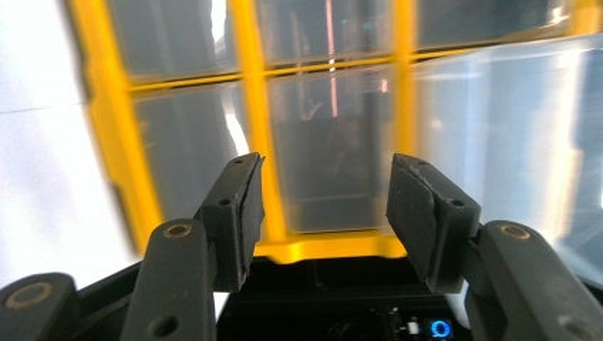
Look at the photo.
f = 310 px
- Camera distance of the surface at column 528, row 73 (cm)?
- about 18.1 centimeters
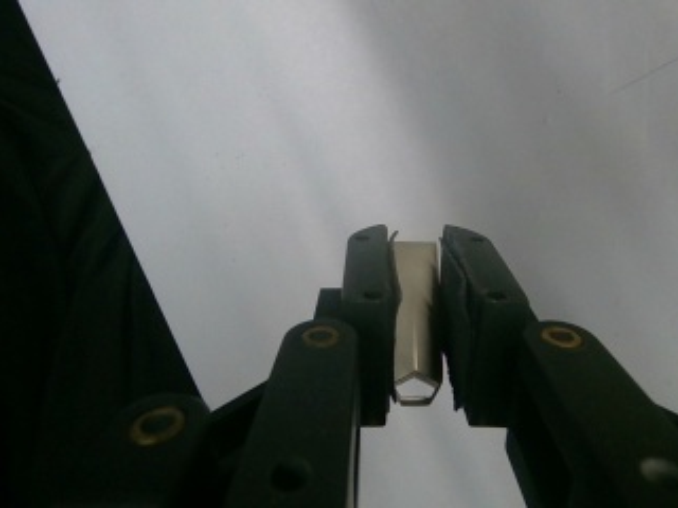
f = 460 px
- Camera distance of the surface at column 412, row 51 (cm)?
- about 19.5 centimeters
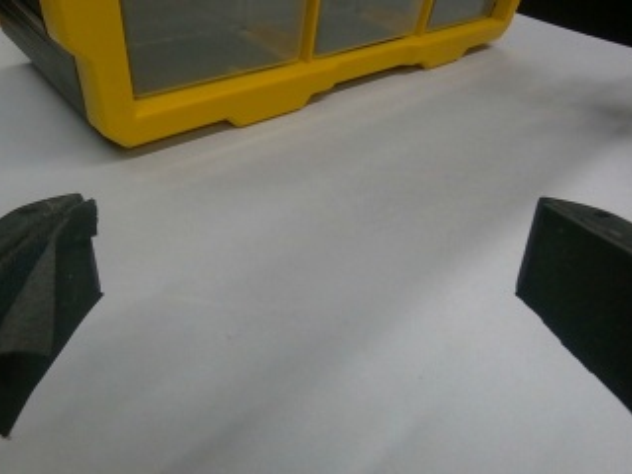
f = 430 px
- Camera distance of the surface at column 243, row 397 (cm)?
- about 13.3 centimeters
